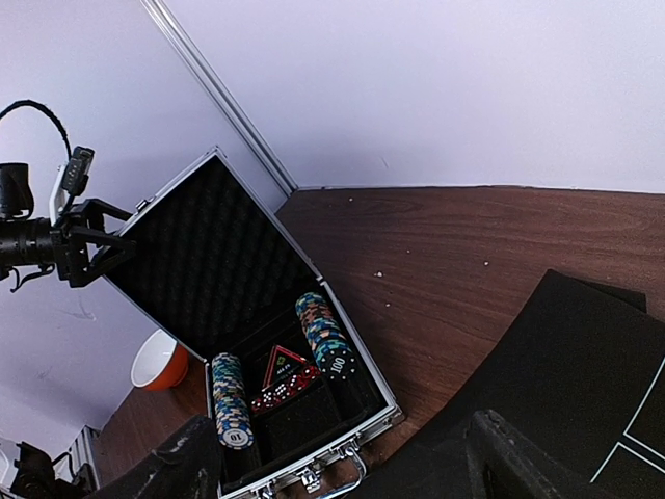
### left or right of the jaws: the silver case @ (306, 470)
Looks like left.

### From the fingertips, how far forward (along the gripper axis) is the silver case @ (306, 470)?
107 millimetres more.

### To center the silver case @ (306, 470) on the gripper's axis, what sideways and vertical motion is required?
You'd move 30 millimetres left and 202 millimetres down.

